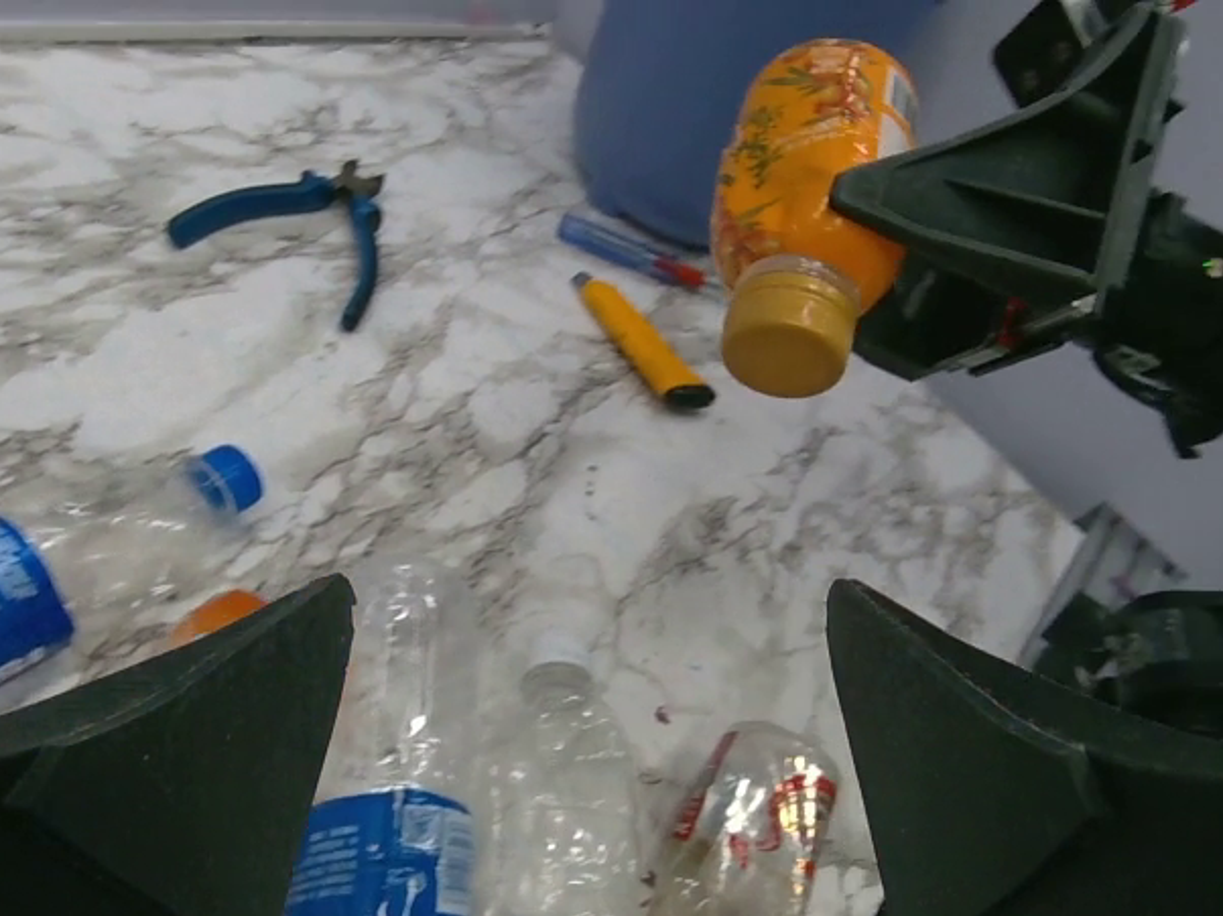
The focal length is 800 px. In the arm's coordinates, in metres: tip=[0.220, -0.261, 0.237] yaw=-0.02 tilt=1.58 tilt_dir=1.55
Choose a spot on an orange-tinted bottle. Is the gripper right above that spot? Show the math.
Orange-tinted bottle: pixel (831, 106)
Where the gripper would land: (408, 846)
Error right in the picture ~ 0.060 m
Error up in the picture ~ 0.176 m
Picture right, in the arm's axes = (cos(yaw), sin(yaw)) = (cos(-0.02), sin(-0.02)) = (1.000, -0.020)
Picture up, in the arm's axes = (-sin(yaw), cos(yaw)) = (0.020, 1.000)
Move = error right * picture right + error up * picture up = 0.060 * (1.000, -0.020) + 0.176 * (0.020, 1.000) = (0.064, 0.175) m
Target = tip + move = (0.220, -0.261) + (0.064, 0.175) = (0.284, -0.086) m
Length of the move = sqrt(0.064**2 + 0.175**2) = 0.186 m
Lined up (within 0.02 m)? 0.186 >= 0.02, so no
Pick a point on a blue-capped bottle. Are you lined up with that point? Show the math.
Blue-capped bottle: pixel (380, 894)
Where the gripper would land: (408, 846)
Error right in the picture ~ -0.006 m
Error up in the picture ~ -0.014 m
Picture right, in the arm's axes = (cos(yaw), sin(yaw)) = (cos(-0.02), sin(-0.02)) = (1.000, -0.020)
Picture up, in the arm's axes = (-sin(yaw), cos(yaw)) = (0.020, 1.000)
Move = error right * picture right + error up * picture up = -0.006 * (1.000, -0.020) + (-0.014) * (0.020, 1.000) = (-0.006, -0.014) m
Target = tip + move = (0.220, -0.261) + (-0.006, -0.014) = (0.214, -0.275) m
Length of the move = sqrt((-0.006)**2 + (-0.014)**2) = 0.015 m
Lined up (within 0.02 m)? 0.015 < 0.02, so yes
